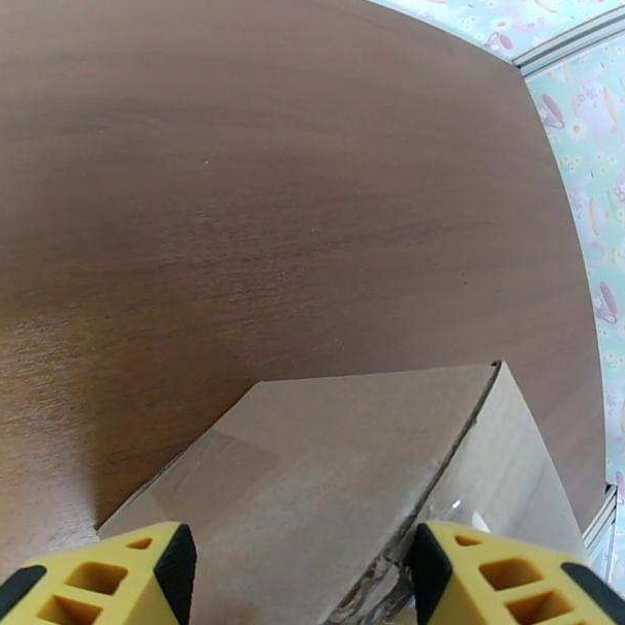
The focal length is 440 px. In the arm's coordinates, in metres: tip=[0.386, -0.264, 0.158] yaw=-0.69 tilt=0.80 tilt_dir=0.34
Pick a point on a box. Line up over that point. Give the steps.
Box: at (303, 495)
Where the gripper would land: (221, 483)
Error right in the image ≈ 0.012 m
Error up in the image ≈ 0.002 m
Image right, in the arm's axes = (cos(yaw), sin(yaw)) = (cos(-0.69), sin(-0.69)) = (0.771, -0.637)
Image up, in the arm's axes = (-sin(yaw), cos(yaw)) = (0.637, 0.771)
Move = error right × image right + error up × image up = 0.012 × (0.771, -0.637) + 0.002 × (0.637, 0.771) = (0.011, -0.006) m
Target = tip + move = (0.386, -0.264) + (0.011, -0.006) = (0.397, -0.270) m
Distance to move = √(0.011² + (-0.006)²) = 0.013 m
Lined up before moving (within 0.02 m)? 0.013 < 0.02, so yes
